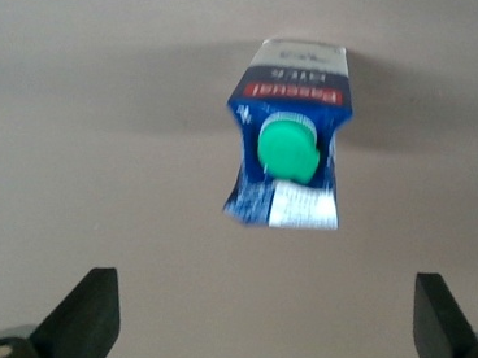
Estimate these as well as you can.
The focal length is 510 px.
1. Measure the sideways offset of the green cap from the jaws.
Right: 0.4 cm
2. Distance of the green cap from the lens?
27.3 cm
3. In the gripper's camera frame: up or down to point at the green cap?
Up
